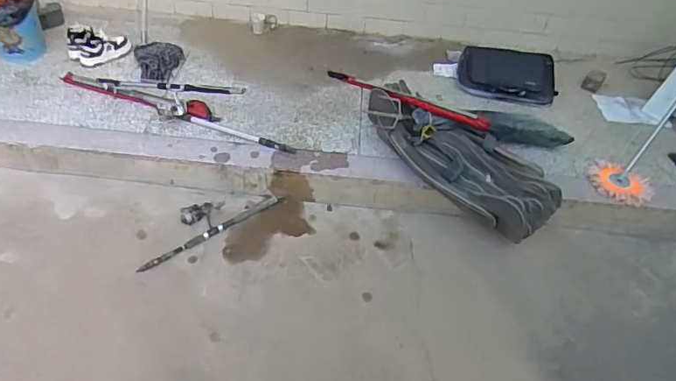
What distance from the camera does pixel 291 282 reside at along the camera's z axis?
162.2 centimetres

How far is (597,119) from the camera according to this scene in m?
2.104

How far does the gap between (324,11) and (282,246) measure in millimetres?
1321

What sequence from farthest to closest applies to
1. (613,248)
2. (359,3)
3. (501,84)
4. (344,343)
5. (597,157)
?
(359,3) > (501,84) > (597,157) > (613,248) > (344,343)

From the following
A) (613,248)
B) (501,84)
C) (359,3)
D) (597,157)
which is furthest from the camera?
(359,3)

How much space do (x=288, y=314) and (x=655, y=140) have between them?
4.820 ft

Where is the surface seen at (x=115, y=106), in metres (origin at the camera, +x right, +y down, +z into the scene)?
(-0.874, -0.330, 1.914)

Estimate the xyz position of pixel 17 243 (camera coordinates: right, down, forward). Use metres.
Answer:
(-1.076, 0.179, 1.630)

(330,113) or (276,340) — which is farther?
(330,113)

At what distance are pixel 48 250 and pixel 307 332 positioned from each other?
0.911 m

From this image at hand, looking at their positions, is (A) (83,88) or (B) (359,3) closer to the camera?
(A) (83,88)

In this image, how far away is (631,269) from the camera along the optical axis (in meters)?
1.692

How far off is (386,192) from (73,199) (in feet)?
3.673

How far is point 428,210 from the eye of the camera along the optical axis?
1804 mm

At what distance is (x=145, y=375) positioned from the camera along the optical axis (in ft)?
4.555

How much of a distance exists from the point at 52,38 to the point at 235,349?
1.684 meters

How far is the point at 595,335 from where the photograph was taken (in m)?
1.572

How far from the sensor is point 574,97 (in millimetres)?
2175

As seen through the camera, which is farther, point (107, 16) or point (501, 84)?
point (107, 16)

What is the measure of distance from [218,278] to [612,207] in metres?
1.375

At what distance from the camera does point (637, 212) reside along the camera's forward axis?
176.4 centimetres

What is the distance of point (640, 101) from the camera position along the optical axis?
216.5 cm

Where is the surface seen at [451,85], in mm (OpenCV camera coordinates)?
(501, -464, 2197)
